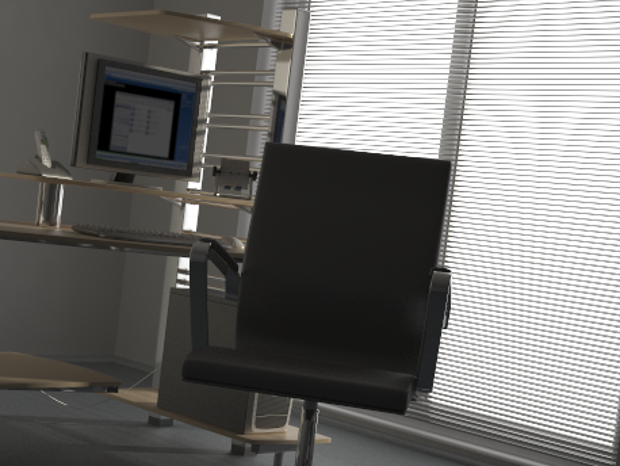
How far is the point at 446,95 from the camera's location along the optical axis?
4.98m

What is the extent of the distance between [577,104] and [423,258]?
1.83 m

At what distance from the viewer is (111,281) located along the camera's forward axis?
6029 mm

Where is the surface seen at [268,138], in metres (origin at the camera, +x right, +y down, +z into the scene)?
(-0.15, -0.33, 4.21)

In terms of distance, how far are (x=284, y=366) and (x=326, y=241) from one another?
0.55 m

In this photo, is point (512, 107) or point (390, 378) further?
point (512, 107)

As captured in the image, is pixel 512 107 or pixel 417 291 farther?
pixel 512 107

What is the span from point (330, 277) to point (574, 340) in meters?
1.67

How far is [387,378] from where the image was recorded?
2562mm

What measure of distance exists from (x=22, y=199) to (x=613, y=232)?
2.74 meters

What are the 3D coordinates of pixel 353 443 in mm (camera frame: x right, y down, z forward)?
(170, 821, 4692)

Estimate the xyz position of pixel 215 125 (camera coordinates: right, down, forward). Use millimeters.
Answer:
(-349, -398, 4442)

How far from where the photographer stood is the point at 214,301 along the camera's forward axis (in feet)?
13.1

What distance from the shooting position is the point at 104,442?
411 cm

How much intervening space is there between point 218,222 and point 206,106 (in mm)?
1458

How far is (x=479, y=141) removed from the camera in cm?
472

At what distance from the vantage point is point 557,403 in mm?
4557

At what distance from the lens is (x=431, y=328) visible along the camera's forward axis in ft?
8.70

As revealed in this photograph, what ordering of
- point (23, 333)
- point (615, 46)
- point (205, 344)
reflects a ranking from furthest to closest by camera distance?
point (23, 333) > point (615, 46) > point (205, 344)

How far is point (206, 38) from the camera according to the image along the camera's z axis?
4380 millimetres

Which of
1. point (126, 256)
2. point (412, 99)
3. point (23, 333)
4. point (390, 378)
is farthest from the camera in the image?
point (126, 256)

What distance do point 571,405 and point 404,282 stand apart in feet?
5.80

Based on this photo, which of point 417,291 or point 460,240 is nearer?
point 417,291
